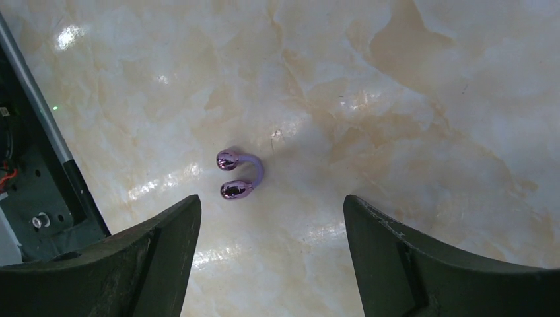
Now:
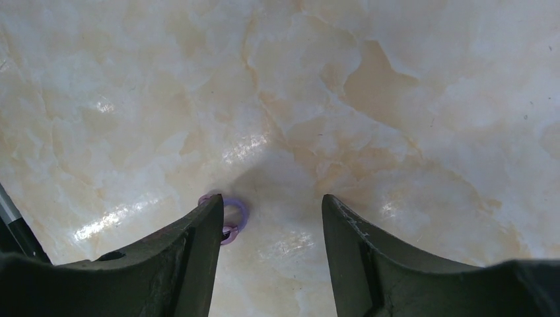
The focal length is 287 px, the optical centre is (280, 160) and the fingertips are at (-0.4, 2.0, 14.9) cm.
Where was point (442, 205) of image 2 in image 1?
[467, 181]
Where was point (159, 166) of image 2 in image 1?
[186, 120]
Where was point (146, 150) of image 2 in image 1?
[175, 103]
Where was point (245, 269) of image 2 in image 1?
[257, 227]
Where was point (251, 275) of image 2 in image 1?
[263, 233]
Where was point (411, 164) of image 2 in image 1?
[436, 134]
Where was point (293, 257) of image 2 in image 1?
[304, 220]
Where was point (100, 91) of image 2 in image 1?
[138, 45]
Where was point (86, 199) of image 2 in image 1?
[123, 146]
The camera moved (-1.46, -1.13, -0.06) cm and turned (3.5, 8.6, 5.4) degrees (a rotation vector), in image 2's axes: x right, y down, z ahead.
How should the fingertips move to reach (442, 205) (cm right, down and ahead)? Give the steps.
Same point in image 1: (467, 181)
Lens distortion: small
Corrected for the turn = (467, 181) rotated by (-3.5, -8.6, -5.4) degrees = (413, 182)
Parallax in x = 413 − 442 = -29 px
Pixels from centre = 413 − 280 = 133 px
Depth = (focal length × move right − pixels from centre × move ahead) ÷ parallax = (287 × (-1.46) − 133 × (-0.06)) ÷ (-29) = (-419.02 − (-7.98)) ÷ (-29) = -411.04 ÷ (-29) = 14.2 cm
Right of the camera = (x − centre x) × depth ÷ focal length = (442 − 280) × 14.2 ÷ 287 = 8.0 cm
Down from the camera = (y − centre y) × depth ÷ focal length = (205 − 160) × 14.2 ÷ 287 = 2.2 cm
Offset = (right, down, depth) − fingertips = (8.0, 2.2, 14.2) − (-0.4, 2.0, 14.9) = (8.4, 0.2, -0.7) cm
Between the fingers? no
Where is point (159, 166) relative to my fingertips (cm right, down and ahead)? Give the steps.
Same point in image 1: (186, 120)
Lens distortion: small
Corrected for the turn = (186, 120) rotated by (-3.5, -8.6, -5.4) degrees = (133, 147)
Parallax in x = 133 − 159 = -26 px
Pixels from centre = 133 − 280 = -147 px
Depth = (focal length × move right − pixels from centre × move ahead) ÷ parallax = (287 × (-1.46) − (-147) × (-0.06)) ÷ (-26) = (-419.02 − 8.82) ÷ (-26) = -427.84 ÷ (-26) = 16.5 cm
Right of the camera = (x − centre x) × depth ÷ focal length = (159 − 280) × 16.5 ÷ 287 = -7.0 cm
Down from the camera = (y − centre y) × depth ÷ focal length = (166 − 160) × 16.5 ÷ 287 = 0.3 cm
Offset = (right, down, depth) − fingertips = (-7.0, 0.3, 16.5) − (-0.4, 2.0, 14.9) = (-6.6, -1.7, 1.6) cm
Between the fingers? no
